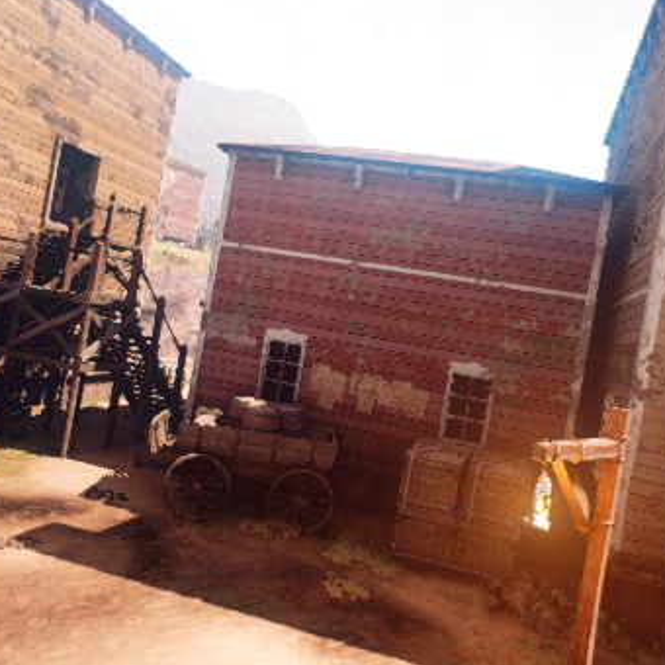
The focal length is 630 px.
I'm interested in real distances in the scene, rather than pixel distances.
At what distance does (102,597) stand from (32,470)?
5.34 meters

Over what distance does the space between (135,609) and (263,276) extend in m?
7.50

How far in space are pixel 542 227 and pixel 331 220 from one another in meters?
4.34

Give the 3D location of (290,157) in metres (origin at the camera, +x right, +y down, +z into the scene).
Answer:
(-0.86, -3.80, 13.53)

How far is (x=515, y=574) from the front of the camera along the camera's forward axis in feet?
34.2

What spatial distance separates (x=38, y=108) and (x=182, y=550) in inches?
475

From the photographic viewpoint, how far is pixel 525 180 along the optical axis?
1184cm

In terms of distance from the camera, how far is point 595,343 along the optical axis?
14.7 metres

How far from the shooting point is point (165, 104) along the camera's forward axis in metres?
20.8

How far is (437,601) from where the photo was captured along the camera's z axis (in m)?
9.10

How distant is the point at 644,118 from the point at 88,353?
12537 millimetres

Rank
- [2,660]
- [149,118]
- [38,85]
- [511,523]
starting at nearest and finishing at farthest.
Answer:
1. [2,660]
2. [511,523]
3. [38,85]
4. [149,118]

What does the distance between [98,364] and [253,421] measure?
4.48 m

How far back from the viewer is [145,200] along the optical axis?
20760 millimetres

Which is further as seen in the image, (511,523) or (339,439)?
(339,439)

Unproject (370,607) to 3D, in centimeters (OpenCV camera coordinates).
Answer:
(56, 376, 866)

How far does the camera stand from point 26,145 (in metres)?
16.0

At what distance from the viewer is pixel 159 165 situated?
21.1 metres

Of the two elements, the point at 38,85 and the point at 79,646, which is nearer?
the point at 79,646

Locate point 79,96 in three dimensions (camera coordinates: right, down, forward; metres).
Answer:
(-6.74, -6.37, 17.28)

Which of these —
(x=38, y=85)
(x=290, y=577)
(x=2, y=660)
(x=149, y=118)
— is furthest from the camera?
(x=149, y=118)

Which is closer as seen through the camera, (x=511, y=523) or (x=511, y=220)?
(x=511, y=523)

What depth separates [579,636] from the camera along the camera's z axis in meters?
6.15
